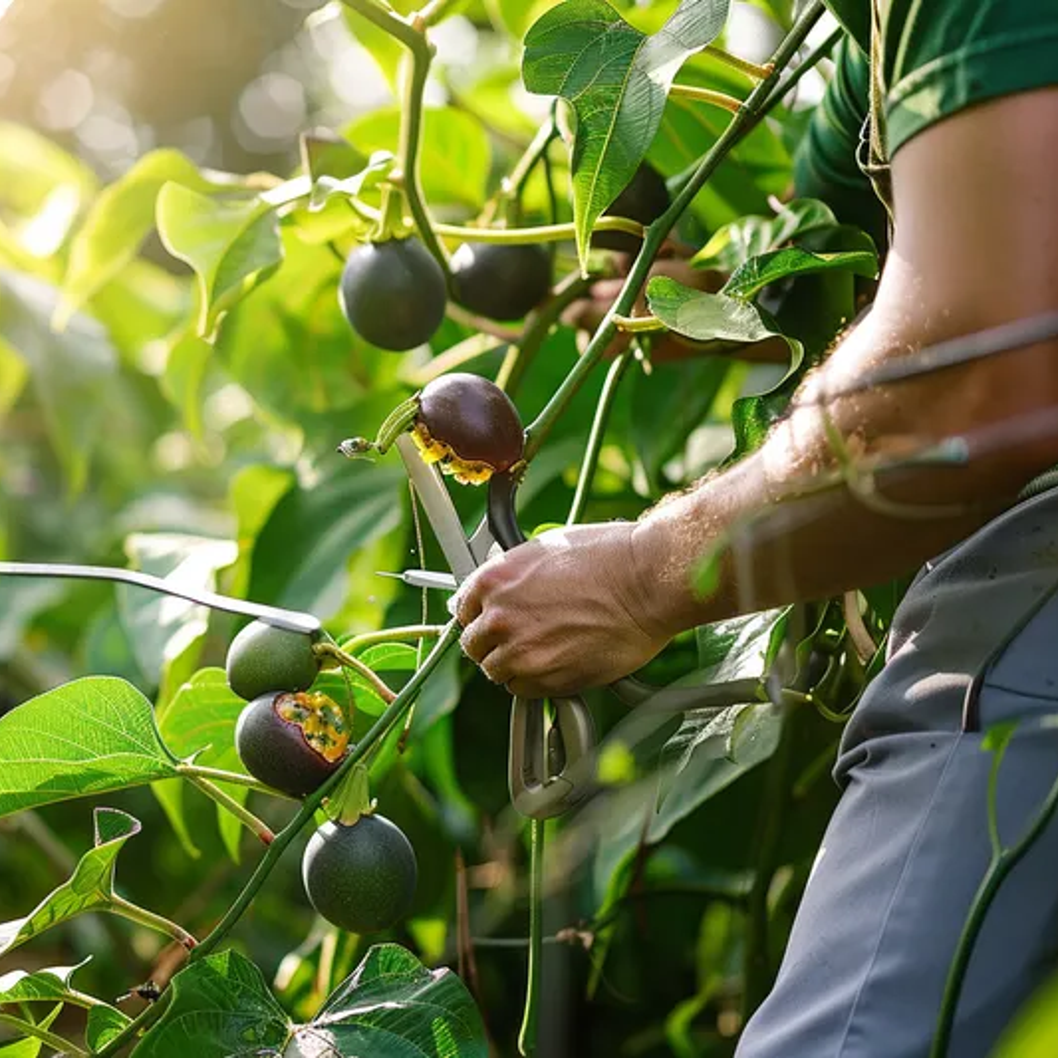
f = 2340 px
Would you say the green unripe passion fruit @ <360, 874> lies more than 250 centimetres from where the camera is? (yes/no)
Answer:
No
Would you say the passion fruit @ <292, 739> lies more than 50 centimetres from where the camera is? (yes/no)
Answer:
Yes
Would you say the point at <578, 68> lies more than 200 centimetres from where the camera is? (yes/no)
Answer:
No
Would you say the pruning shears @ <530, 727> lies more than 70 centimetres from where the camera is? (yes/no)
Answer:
Yes
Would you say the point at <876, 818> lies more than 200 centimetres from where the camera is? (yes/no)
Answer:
No
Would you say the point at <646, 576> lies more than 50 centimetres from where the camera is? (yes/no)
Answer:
Yes
